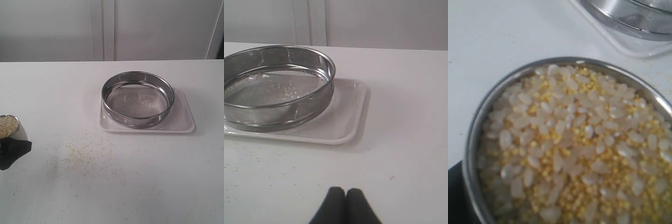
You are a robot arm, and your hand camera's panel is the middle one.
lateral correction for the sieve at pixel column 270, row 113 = Left.
